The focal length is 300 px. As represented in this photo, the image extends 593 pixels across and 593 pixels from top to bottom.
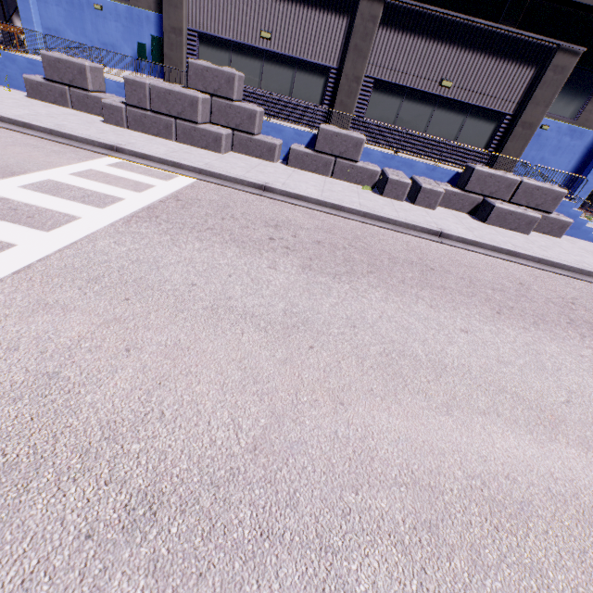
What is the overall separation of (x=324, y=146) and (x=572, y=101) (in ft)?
62.1

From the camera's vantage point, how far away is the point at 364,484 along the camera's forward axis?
9.33ft

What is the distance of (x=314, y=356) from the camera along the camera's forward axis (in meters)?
4.11

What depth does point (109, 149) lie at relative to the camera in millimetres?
9711

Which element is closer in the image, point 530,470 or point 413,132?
point 530,470

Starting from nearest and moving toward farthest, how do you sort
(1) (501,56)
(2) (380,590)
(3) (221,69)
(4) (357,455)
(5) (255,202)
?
(2) (380,590) → (4) (357,455) → (5) (255,202) → (3) (221,69) → (1) (501,56)

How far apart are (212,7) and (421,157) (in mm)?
11181

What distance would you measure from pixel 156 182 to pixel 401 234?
7.51m

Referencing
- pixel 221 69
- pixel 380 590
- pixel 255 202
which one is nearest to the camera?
pixel 380 590

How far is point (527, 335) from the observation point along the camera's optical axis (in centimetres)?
589

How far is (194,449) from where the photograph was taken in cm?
276

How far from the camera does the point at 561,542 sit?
110 inches

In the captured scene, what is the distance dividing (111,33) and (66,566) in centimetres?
2894

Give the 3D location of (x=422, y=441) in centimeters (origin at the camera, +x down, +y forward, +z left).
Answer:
(165, 337, -144)

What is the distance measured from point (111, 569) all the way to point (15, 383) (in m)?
2.01

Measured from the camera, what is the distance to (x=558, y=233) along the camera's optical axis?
12.9m

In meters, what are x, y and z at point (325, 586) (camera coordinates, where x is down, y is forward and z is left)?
(2.13, 2.18, -0.21)

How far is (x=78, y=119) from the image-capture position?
11.6m

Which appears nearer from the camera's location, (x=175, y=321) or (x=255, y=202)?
(x=175, y=321)

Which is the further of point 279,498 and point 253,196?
point 253,196

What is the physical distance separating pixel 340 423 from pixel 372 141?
14.5 meters

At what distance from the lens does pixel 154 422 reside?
289 cm

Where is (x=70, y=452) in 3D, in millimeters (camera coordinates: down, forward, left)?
(1329, 2523, 1920)
